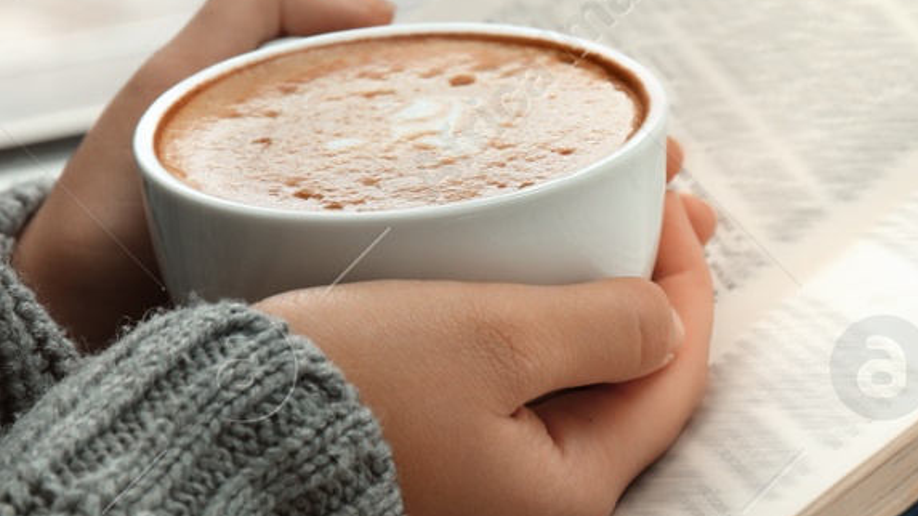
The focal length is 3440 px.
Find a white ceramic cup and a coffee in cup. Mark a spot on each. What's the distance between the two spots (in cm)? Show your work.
White ceramic cup: pixel (434, 233), depth ~ 64.2 cm
Coffee in cup: pixel (404, 164), depth ~ 66.7 cm
Difference across the image ~ 1.4 cm
Depth difference = 66.7 - 64.2 = 2.5 cm
Distance = sqrt(difference across the image**2 + depth difference**2) = sqrt(1.4**2 + 2.5**2) = 2.9 cm
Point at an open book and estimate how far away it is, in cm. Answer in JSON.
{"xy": [896, 177], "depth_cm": 71.1}
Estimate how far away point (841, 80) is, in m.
0.74
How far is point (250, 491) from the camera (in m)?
0.61
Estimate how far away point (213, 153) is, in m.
0.68
